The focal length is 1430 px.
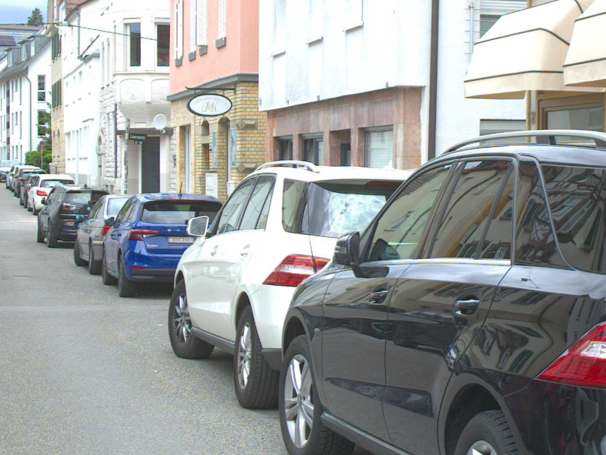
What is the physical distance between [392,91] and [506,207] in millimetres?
15109

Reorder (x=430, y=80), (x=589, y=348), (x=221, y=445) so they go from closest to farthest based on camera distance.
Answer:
(x=589, y=348)
(x=221, y=445)
(x=430, y=80)

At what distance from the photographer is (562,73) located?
41.8ft

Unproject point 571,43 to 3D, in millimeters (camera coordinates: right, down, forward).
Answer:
(2392, -1623, 12772)

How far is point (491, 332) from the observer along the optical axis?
5254mm

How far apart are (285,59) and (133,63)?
2714cm

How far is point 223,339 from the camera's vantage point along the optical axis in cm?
1131

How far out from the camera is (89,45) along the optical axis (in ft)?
250

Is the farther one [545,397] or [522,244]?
[522,244]

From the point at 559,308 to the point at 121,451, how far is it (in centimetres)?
444

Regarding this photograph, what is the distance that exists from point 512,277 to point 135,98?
1924 inches

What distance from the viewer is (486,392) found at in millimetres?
5060

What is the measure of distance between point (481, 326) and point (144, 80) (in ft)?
160

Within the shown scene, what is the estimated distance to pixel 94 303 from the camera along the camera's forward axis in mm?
18640

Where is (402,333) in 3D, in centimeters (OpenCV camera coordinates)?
(43, 46, 619)

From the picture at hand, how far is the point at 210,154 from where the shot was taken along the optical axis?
3724cm

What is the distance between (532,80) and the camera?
42.6 ft

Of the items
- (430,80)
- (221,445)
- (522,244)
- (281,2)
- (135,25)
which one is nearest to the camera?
(522,244)

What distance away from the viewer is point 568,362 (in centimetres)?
445

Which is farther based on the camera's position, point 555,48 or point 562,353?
point 555,48

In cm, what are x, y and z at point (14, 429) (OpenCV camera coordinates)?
(-184, 128, 908)

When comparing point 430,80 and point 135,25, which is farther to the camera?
point 135,25

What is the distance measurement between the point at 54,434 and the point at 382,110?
12851 mm
